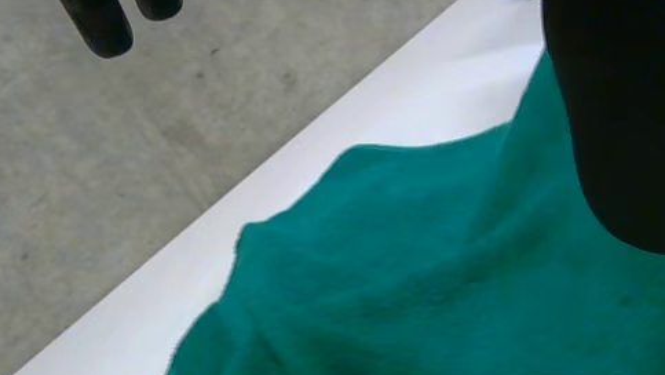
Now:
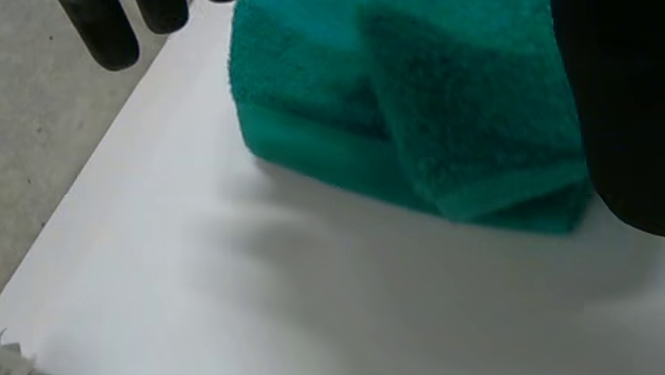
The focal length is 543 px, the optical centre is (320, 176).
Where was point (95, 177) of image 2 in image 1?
[112, 310]
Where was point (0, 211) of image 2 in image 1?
[41, 310]
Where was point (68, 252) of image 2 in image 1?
[69, 369]
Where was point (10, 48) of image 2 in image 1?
[91, 197]
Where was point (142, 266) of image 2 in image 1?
out of view
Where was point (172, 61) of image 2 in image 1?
[197, 240]
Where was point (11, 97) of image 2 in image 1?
[80, 231]
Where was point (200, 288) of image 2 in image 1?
out of view
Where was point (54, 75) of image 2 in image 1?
[114, 221]
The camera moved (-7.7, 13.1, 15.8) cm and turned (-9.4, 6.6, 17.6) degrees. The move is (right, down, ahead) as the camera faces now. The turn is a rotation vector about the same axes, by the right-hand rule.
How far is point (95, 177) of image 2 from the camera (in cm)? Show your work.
Match in image 1: (112, 310)
Lens distortion: small
Without the rotation = (112, 310) rotated by (9.4, -6.6, -17.6) degrees = (85, 290)
Parallax in y = 290 − 177 = 113 px
Pixels from centre = 290 − 176 = 114 px
Depth = (focal length × move down − pixels from centre × move ahead) / parallax = (543 × 13.1 − 114 × 15.8) / 113 = (7113.3 − 1801.2) / 113 = 5312.1 / 113 = 47.0 cm
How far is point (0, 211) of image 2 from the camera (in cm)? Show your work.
Match in image 1: (41, 310)
Lens distortion: small
Without the rotation = (41, 310) rotated by (9.4, -6.6, -17.6) degrees = (14, 314)
Parallax in y = 314 − 211 = 103 px
Pixels from centre = 314 − 176 = 138 px
Depth = (focal length × move down − pixels from centre × move ahead) / parallax = (543 × 13.1 − 138 × 15.8) / 103 = (7113.3 − 2180.4) / 103 = 4932.9 / 103 = 47.9 cm
